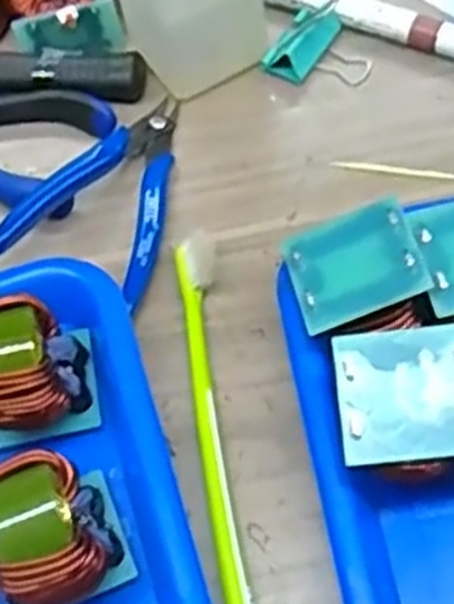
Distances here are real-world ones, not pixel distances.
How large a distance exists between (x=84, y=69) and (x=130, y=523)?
231 millimetres

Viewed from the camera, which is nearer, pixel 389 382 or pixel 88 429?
pixel 389 382

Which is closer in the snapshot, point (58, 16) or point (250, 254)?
point (250, 254)

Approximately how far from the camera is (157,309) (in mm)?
392

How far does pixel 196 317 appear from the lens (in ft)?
1.262

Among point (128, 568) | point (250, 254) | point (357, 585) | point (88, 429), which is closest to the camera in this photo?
point (357, 585)

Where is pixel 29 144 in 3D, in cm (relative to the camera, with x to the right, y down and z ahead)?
(-9.5, -7.6, 45.6)

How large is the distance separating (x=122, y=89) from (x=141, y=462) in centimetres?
19.5

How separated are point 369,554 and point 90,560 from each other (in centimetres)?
9.4

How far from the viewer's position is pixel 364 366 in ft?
1.003

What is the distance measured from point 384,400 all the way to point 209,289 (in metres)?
0.113

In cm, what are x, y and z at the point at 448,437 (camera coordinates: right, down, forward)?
(7.3, 4.5, 29.6)

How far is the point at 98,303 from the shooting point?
1.217 feet

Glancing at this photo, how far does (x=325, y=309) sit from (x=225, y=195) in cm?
11.6

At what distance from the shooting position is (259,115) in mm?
449

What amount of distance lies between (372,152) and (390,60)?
0.185 feet

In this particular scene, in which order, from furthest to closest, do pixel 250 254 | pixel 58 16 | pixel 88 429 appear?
pixel 58 16 → pixel 250 254 → pixel 88 429

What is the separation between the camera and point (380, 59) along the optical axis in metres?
0.457

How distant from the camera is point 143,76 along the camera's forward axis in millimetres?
455

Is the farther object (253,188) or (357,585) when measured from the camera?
(253,188)

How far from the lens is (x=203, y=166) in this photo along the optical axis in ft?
1.432

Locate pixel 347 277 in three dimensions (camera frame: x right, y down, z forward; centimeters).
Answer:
(4.4, -0.9, 33.3)

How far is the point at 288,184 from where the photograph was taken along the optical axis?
425 millimetres
